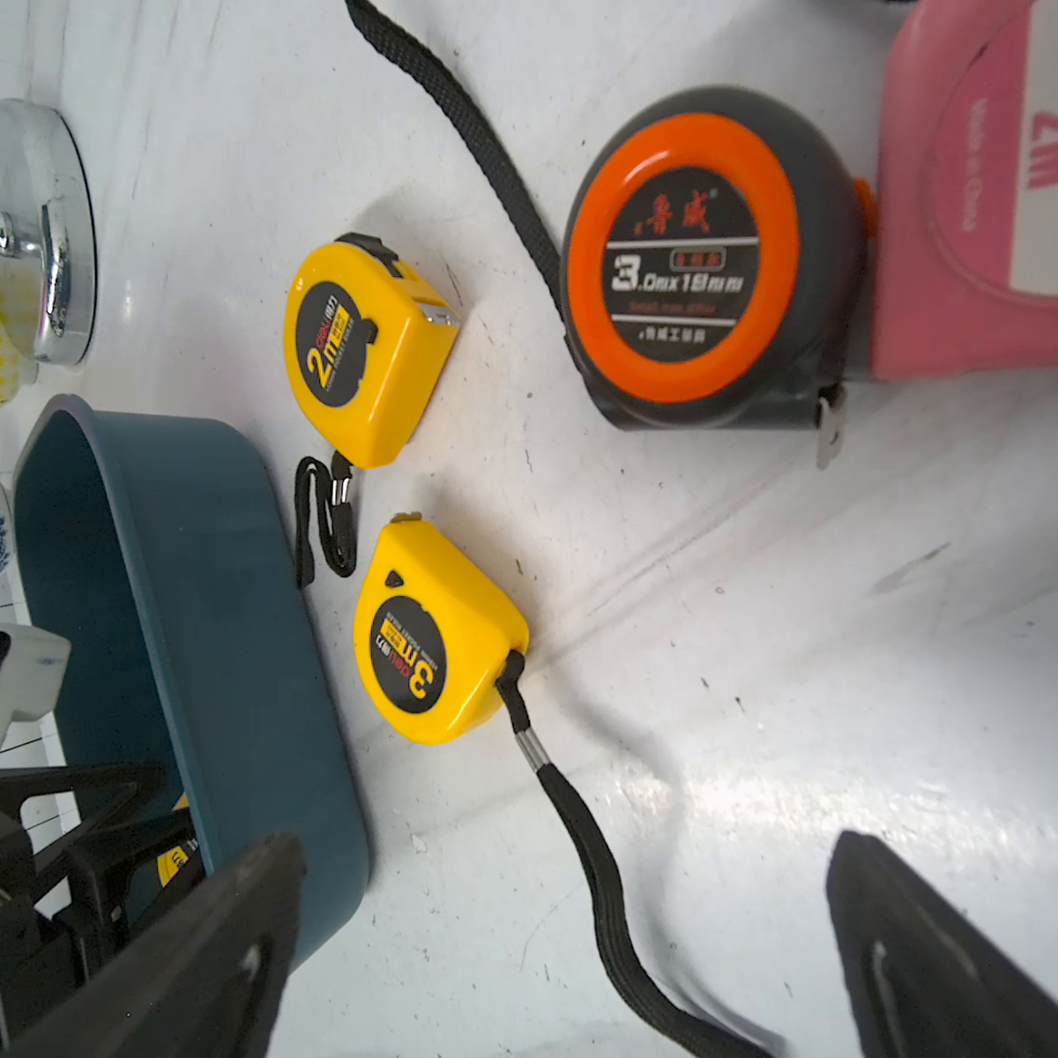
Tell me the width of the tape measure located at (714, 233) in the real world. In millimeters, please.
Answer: I'd say 54 mm.
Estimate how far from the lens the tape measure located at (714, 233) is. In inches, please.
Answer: The camera is 4.0 in from the tape measure located at (714, 233).
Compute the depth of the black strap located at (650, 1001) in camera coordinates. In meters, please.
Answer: 0.164 m.
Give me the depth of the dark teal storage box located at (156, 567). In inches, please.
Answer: Close to 8.4 in.
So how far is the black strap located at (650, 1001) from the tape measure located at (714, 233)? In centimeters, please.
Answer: About 18.1 cm apart.
